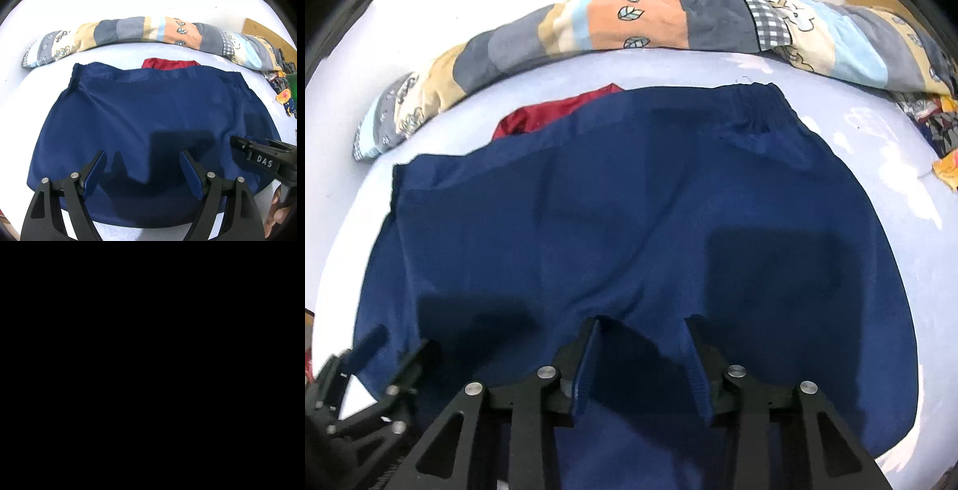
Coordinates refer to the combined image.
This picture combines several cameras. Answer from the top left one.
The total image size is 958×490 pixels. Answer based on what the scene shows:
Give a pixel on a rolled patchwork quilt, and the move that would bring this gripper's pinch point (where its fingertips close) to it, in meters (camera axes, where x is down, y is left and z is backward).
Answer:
(130, 30), offset (-0.407, 0.053, -0.219)

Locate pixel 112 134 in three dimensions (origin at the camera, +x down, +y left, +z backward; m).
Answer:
(0.017, 0.043, -0.154)

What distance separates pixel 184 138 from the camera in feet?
0.483

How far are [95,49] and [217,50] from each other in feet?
1.834

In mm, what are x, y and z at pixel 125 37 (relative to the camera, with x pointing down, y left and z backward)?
(-356, 73, -377)

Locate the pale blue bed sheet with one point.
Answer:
(37,103)

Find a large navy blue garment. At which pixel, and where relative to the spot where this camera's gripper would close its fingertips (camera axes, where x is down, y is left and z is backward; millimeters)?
(148, 103), offset (-64, -10, -56)

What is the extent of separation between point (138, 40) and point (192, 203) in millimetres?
552

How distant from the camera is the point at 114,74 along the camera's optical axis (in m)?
0.224

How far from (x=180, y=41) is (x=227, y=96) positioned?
0.348 metres

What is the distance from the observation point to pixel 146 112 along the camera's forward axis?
0.177 metres

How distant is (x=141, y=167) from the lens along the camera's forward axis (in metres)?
0.127

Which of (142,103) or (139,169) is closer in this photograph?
(139,169)

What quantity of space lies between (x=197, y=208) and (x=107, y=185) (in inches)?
4.33

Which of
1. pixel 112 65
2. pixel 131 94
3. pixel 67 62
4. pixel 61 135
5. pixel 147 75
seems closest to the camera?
pixel 61 135

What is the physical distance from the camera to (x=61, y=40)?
348 mm

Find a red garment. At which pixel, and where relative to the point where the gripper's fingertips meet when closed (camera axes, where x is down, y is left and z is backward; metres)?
(166,63), offset (-0.186, -0.064, -0.138)

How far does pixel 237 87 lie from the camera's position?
0.218 meters

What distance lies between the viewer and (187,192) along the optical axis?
105mm

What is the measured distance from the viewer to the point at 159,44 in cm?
40.1
